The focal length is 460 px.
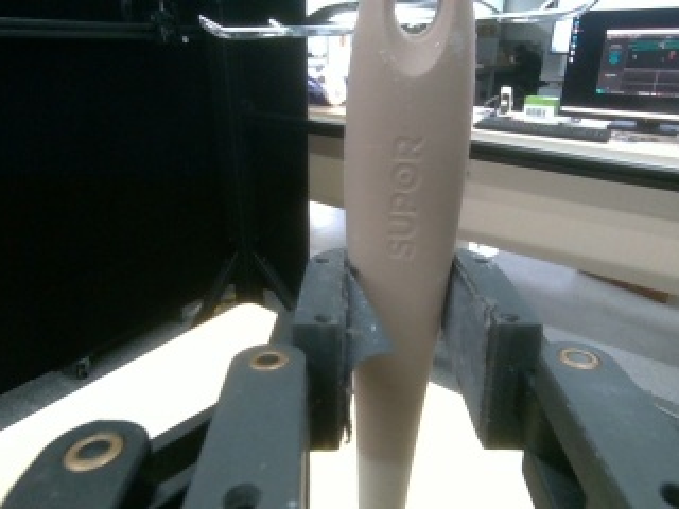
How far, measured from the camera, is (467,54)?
0.081 meters

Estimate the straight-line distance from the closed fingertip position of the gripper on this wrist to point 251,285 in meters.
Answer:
1.567

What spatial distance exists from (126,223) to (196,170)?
0.255 meters

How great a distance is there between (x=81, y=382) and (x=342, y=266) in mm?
1638

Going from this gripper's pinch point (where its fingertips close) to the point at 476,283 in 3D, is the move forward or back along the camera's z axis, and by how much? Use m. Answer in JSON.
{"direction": "back", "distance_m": 0.028}

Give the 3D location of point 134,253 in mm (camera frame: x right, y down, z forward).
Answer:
(-583, -3, 1335)

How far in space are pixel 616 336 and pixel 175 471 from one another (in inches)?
79.92

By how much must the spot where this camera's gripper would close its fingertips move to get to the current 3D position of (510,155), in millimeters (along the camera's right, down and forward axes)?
(403, -246, 994)

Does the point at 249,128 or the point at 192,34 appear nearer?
the point at 192,34

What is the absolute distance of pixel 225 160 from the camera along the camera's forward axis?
1411 millimetres

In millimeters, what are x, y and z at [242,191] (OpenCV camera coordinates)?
(-300, -195, 1452)

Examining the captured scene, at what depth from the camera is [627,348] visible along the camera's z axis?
1.675 m

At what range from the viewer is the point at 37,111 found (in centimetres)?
105.0

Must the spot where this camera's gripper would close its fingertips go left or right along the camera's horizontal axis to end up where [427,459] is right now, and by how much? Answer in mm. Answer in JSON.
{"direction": "right", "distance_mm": 75}

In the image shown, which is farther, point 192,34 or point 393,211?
point 192,34

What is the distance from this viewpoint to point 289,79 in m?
1.300

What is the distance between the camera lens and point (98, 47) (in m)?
1.100

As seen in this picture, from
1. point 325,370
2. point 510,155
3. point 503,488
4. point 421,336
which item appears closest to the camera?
point 325,370

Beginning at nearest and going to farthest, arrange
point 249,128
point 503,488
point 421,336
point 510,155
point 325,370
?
point 325,370 → point 421,336 → point 503,488 → point 510,155 → point 249,128

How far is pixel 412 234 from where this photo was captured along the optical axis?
0.091m

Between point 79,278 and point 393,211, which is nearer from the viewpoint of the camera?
point 393,211

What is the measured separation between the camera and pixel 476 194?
1661mm

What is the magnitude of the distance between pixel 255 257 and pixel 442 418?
1.153 metres

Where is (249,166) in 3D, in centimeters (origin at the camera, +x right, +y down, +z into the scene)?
(-27.9, -27.4, 144.6)

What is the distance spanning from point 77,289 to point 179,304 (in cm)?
32.7

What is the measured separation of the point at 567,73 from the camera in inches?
68.91

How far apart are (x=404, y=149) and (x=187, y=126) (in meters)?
1.365
